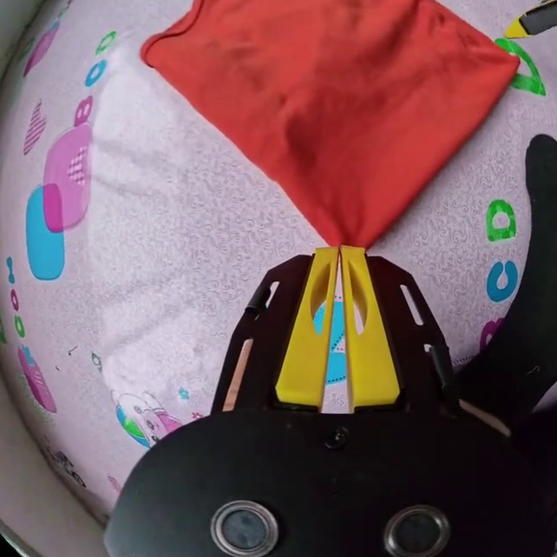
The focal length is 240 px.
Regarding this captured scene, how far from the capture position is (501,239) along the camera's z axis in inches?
6.11

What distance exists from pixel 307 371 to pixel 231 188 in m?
0.165

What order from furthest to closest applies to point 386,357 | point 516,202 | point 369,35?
point 516,202, point 369,35, point 386,357

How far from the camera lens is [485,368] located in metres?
0.159

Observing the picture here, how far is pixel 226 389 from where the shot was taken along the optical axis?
70 mm

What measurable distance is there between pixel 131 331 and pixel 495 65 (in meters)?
0.452

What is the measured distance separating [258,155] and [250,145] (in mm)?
11

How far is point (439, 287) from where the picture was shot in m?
0.174

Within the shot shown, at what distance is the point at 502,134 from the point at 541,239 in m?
0.108

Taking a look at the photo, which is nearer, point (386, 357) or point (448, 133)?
point (386, 357)

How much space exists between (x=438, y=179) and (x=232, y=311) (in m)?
0.207

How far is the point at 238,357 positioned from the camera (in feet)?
0.255

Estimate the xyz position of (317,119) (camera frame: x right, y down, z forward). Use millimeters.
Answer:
(24, -114, 150)

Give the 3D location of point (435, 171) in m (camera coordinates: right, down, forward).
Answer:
(0.114, -0.079, 0.144)

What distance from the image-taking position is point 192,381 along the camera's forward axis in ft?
0.762

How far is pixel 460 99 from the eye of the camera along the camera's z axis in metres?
0.126

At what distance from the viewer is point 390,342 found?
0.073 metres

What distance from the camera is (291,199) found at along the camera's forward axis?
17.3cm

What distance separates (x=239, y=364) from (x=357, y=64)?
207 mm

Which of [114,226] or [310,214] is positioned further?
[114,226]

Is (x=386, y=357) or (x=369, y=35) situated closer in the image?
(x=386, y=357)

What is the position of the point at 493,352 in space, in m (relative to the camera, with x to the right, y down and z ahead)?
(0.190, 0.075, 0.160)

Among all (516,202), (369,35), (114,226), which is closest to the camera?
(369,35)
